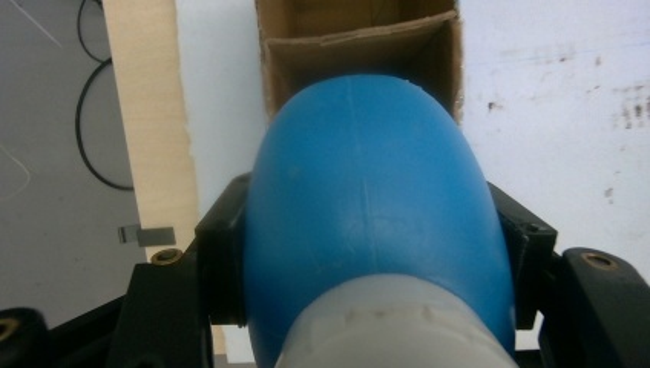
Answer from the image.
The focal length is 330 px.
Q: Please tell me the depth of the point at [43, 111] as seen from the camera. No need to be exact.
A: About 106 centimeters
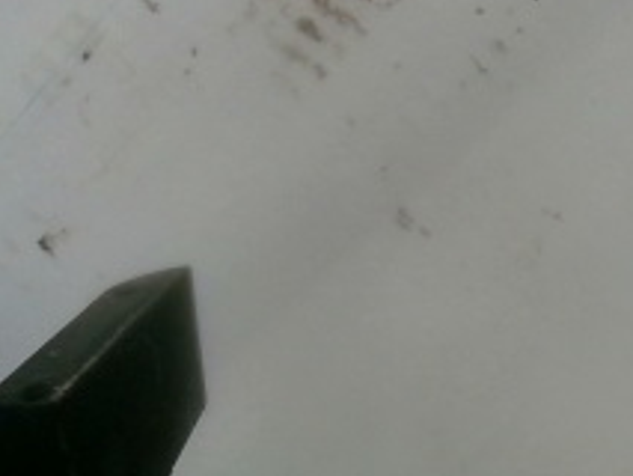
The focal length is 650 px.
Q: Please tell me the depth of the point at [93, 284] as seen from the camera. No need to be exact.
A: About 27 centimeters
